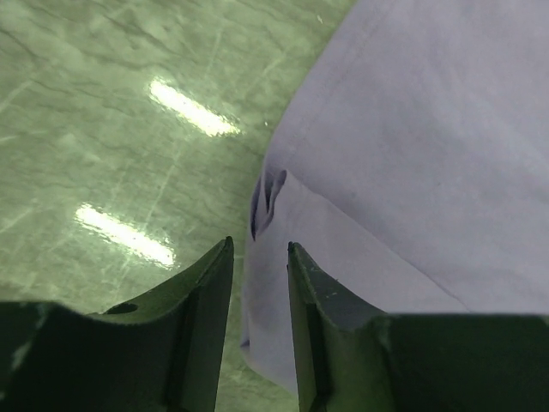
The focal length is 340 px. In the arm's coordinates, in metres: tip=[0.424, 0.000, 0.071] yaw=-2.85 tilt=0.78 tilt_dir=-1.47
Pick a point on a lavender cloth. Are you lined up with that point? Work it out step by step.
Lavender cloth: pixel (407, 166)
Where the gripper would land if lowered vertically: (248, 226)
Offset right in the picture: about 0.102 m
Offset up in the picture: about 0.036 m
Picture right, in the arm's axes = (cos(yaw), sin(yaw)) = (cos(-2.85), sin(-2.85)) = (-0.958, -0.287)
Picture up, in the arm's axes = (-sin(yaw), cos(yaw)) = (0.287, -0.958)
Move = offset right * picture right + offset up * picture up = 0.102 * (-0.958, -0.287) + 0.036 * (0.287, -0.958) = (-0.087, -0.064) m
Goal = tip + move = (0.424, 0.000) + (-0.087, -0.064) = (0.337, -0.064) m
Length of the move = sqrt((-0.087)^2 + (-0.064)^2) = 0.108 m
Lined up (within 0.02 m)? 0.108 >= 0.02, so no
